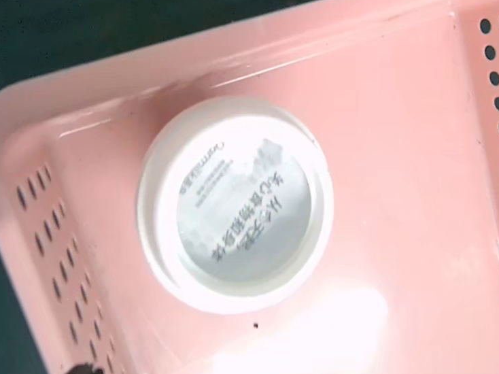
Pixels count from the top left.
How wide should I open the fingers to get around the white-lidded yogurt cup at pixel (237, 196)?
6.6 centimetres

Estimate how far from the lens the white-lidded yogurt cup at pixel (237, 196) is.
15.7 centimetres

